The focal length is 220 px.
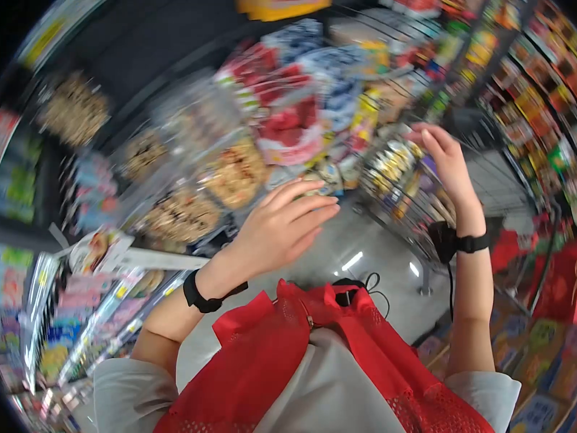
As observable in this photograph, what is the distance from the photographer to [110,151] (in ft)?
1.426

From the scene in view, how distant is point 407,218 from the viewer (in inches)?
33.40

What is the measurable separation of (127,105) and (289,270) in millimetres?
1188

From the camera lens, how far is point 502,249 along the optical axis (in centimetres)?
56.5

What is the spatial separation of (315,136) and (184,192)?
0.350 metres

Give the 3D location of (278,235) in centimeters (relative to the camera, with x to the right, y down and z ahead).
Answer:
(-1.1, 2.0, 23.6)

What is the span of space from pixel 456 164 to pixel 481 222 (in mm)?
94

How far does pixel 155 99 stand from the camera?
0.425m

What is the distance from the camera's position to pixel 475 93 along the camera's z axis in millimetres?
1280

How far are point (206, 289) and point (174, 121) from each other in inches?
16.74

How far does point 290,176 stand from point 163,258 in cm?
42.4

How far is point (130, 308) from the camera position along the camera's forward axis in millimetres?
546

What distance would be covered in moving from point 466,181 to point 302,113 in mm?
349

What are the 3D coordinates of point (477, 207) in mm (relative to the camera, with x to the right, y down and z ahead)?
(268, -19, 232)

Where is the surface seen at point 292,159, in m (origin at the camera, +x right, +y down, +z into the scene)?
(0.010, -0.154, 0.591)

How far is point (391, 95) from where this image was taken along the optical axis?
2.441ft

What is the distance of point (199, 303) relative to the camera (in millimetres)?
265

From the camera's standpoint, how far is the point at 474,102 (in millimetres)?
1387
